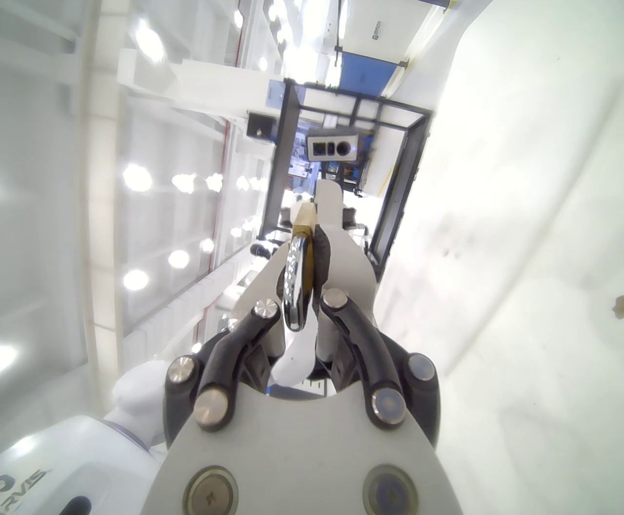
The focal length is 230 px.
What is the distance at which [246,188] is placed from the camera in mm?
5197

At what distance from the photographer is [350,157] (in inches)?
11.42

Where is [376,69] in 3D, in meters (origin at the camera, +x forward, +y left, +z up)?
(3.110, -0.868, 2.405)

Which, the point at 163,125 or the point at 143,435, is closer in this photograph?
the point at 143,435

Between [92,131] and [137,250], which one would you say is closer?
[92,131]

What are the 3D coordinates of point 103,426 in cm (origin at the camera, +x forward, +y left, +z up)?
(29.8, 29.3, -25.2)

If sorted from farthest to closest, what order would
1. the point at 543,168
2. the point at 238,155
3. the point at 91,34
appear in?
the point at 238,155 > the point at 91,34 > the point at 543,168

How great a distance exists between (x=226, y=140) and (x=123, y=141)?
1944 millimetres

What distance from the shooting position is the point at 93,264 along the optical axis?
2.579 meters

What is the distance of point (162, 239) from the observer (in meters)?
3.557

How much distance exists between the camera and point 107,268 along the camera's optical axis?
8.554ft

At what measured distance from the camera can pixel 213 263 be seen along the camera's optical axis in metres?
5.047

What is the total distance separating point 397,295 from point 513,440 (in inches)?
11.50

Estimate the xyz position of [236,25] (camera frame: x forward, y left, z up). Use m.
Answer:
(3.600, 1.235, 3.578)

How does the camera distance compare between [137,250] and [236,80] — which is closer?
[236,80]

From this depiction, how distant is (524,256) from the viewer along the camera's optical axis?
193 mm

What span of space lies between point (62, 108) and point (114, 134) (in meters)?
0.525

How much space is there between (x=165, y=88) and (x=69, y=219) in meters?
1.821

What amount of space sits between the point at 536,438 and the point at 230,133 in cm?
485.7

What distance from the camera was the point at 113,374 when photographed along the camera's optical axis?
292.0cm

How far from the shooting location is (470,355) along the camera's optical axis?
0.747ft

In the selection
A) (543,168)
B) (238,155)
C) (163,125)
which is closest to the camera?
(543,168)

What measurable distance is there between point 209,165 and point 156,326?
9.391ft
